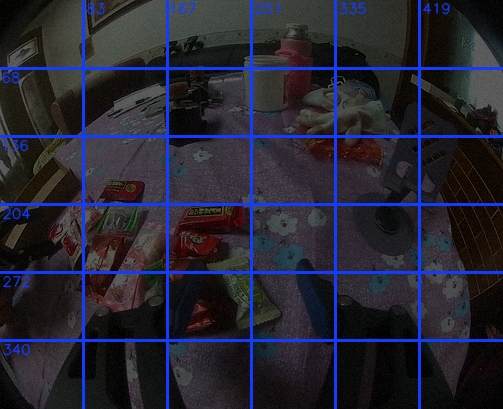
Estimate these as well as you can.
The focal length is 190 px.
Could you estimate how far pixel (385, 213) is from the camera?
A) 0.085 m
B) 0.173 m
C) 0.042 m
B) 0.173 m
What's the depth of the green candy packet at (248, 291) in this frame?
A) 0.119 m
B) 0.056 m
A) 0.119 m
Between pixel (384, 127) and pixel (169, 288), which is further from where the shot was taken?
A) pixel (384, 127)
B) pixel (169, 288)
A) pixel (384, 127)
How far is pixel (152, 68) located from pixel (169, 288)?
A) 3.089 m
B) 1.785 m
B) 1.785 m
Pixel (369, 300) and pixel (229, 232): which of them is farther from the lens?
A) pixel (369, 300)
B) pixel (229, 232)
B) pixel (229, 232)
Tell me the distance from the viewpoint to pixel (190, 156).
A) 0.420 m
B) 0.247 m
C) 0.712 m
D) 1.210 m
B) 0.247 m
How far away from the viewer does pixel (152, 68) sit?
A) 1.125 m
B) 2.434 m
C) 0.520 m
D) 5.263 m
A) 1.125 m
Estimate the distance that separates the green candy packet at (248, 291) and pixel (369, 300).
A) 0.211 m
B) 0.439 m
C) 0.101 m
C) 0.101 m
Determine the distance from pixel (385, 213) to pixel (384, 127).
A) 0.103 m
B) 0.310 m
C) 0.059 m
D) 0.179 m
D) 0.179 m
